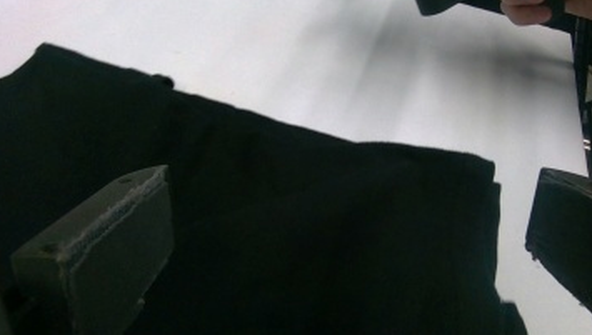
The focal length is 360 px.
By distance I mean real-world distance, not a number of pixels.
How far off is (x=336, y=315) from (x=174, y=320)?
76 mm

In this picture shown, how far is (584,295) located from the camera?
0.238 ft

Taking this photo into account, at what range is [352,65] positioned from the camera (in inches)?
11.27

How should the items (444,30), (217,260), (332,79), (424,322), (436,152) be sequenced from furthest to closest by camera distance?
(444,30), (332,79), (436,152), (217,260), (424,322)

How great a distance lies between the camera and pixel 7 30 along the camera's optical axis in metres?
0.28

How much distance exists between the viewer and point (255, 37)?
0.30 m

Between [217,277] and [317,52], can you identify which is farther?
[317,52]

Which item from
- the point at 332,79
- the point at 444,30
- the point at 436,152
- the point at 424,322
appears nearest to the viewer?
the point at 424,322

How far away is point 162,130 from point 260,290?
12.1 cm

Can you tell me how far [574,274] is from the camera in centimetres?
7.5

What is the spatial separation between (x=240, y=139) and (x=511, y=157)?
0.19 metres

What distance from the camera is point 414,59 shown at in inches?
11.67

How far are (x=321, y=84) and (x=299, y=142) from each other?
62mm

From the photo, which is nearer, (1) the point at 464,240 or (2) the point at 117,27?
(1) the point at 464,240

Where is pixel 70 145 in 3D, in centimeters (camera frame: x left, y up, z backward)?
(13.4, 1.3, -22.4)

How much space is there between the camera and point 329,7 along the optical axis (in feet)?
1.08

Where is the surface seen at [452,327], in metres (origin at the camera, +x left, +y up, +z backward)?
(-0.072, -0.074, -0.164)

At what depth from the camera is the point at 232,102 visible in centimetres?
25.6

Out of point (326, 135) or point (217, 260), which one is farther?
point (326, 135)

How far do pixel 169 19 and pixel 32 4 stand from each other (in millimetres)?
110

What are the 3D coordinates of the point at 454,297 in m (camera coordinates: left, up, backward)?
(-0.078, -0.064, -0.176)

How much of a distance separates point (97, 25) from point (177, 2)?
0.07 metres

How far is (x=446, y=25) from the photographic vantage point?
1.073 feet
